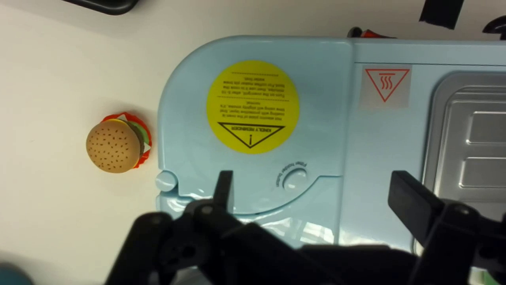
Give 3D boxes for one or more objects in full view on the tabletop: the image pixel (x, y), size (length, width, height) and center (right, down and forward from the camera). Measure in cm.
1. toy hamburger: [121, 143], [7.1, 6.5, 6.1], [-17.5, -0.1, 39.2] cm

